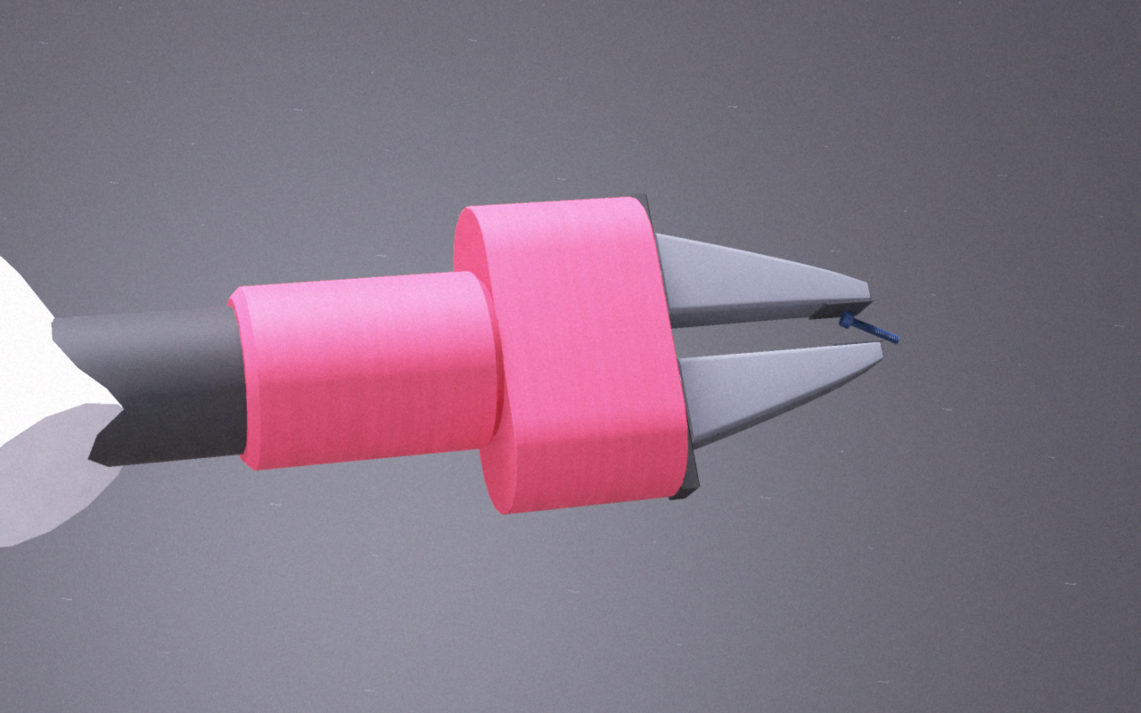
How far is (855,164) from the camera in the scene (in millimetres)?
1710

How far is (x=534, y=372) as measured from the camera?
0.566 meters

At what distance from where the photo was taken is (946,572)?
4.970ft

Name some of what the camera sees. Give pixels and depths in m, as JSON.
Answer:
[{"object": "bolt", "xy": [849, 321], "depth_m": 0.621}]

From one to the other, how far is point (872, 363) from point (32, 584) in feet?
3.398

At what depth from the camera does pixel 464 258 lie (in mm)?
600

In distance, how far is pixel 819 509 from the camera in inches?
60.63

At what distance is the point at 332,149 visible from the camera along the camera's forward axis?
1.706 metres

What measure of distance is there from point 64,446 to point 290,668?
37.81 inches

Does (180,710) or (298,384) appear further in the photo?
(180,710)

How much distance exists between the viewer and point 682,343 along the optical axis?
161.4cm

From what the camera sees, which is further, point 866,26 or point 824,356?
point 866,26

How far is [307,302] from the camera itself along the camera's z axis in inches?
21.85

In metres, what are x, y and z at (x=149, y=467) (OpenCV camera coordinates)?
(-0.339, 0.089, 1.546)

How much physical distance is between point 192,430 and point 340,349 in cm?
4.7

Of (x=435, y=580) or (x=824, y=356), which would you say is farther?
(x=435, y=580)

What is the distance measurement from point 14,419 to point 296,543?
1014 millimetres

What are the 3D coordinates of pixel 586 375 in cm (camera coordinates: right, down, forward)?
(0.5, 0.6, 57.0)
